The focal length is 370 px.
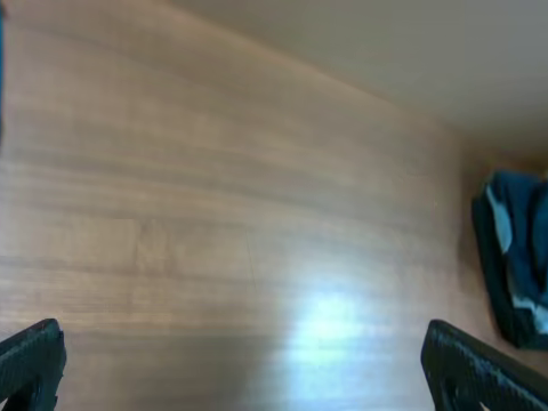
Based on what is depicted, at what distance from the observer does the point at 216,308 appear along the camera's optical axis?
370mm

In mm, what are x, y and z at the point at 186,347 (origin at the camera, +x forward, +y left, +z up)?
(342, 83, -134)

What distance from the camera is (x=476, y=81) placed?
0.60m

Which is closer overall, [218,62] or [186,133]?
[186,133]

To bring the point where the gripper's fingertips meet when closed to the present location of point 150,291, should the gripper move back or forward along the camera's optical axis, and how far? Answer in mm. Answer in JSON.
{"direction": "forward", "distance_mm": 243}

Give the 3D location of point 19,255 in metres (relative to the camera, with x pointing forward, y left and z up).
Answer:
(0.286, 0.208, -0.041)

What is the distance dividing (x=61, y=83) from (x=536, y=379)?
40.4 cm

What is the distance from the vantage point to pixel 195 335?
0.35 meters

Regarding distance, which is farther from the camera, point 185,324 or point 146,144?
point 146,144

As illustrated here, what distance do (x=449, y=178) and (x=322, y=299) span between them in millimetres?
388

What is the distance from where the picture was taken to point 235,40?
49.2 centimetres

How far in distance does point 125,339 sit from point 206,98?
27.9cm

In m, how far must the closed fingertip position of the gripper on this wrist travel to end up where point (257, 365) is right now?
0.31

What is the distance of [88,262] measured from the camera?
31.4 cm

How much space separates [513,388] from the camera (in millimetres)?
67

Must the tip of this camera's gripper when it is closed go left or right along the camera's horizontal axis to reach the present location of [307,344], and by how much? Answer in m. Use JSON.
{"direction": "right", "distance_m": 0.045}

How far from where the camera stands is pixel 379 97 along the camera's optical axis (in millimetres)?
640

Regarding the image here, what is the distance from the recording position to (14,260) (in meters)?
0.28

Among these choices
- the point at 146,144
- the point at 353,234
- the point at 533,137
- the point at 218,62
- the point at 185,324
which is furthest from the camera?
the point at 533,137

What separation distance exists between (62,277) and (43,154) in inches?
4.44

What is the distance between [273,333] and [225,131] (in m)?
0.24

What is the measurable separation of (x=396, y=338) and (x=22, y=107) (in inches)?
19.91

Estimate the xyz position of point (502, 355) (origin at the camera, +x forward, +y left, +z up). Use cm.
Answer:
(7.6, -4.5, -3.0)

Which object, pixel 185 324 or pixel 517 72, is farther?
pixel 517 72

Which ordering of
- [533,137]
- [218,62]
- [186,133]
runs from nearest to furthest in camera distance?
[186,133], [218,62], [533,137]

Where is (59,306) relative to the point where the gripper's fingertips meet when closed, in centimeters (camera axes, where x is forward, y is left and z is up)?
(19.8, 16.9, -5.0)

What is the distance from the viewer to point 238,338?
374mm
